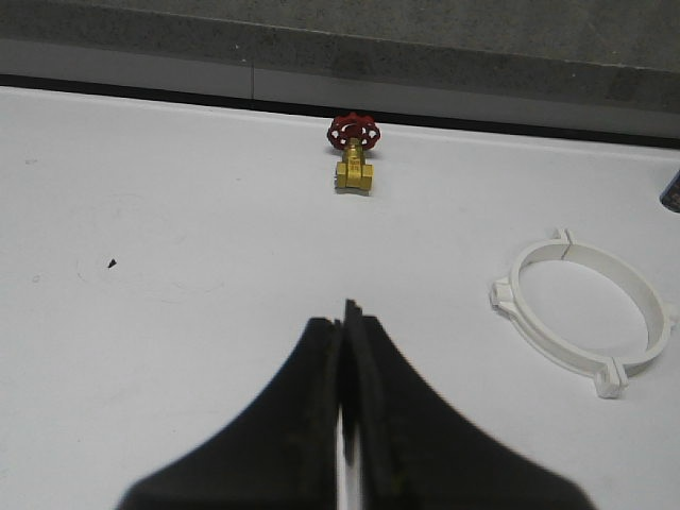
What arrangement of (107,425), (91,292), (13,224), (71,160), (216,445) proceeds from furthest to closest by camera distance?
(71,160) → (13,224) → (91,292) → (107,425) → (216,445)

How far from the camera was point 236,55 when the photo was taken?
527mm

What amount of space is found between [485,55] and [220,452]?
52.3cm

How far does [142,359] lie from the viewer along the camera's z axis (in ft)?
1.148

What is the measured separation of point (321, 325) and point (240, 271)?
11.82 inches

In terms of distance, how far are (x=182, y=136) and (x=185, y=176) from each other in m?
0.062

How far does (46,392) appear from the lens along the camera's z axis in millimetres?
327

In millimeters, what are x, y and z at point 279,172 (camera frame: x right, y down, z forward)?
(-59, -57, 502)

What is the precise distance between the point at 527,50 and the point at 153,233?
399mm

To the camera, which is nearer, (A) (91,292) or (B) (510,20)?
(A) (91,292)

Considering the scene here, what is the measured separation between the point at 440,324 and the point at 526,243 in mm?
132

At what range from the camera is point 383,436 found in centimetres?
7.3

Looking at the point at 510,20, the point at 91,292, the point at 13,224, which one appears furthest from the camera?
the point at 510,20

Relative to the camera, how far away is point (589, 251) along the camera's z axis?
0.454 m

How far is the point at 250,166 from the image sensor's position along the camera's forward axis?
504 mm

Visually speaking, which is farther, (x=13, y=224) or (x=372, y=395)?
(x=13, y=224)

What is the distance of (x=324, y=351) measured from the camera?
0.106 meters

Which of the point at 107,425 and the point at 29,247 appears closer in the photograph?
the point at 107,425

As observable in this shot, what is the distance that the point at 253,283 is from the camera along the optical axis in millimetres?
406

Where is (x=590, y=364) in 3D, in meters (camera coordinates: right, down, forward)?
(0.177, 0.095, 0.373)

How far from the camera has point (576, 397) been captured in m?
0.367

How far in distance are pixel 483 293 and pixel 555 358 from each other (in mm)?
71

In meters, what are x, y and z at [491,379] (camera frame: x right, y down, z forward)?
(0.106, 0.105, 0.369)
